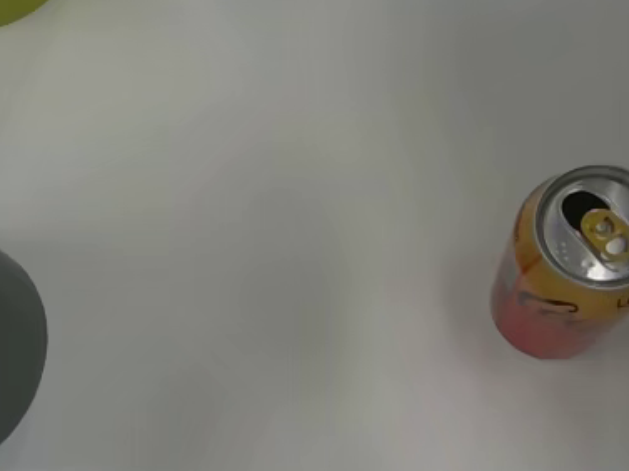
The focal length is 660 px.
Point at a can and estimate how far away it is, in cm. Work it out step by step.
Pixel: (581, 268)
Edge pixels: (527, 199), (622, 316)
Span in pixels = √((622 - 527)² + (316 - 199)²) = 151 px
Actual span ≈ 6.3 cm
Depth = focal length · actual span / span in pixels = 660 · 6.3 / 151 = 27.5 cm
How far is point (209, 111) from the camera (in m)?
0.440
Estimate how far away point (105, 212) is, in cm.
42.8
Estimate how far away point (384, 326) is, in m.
0.386
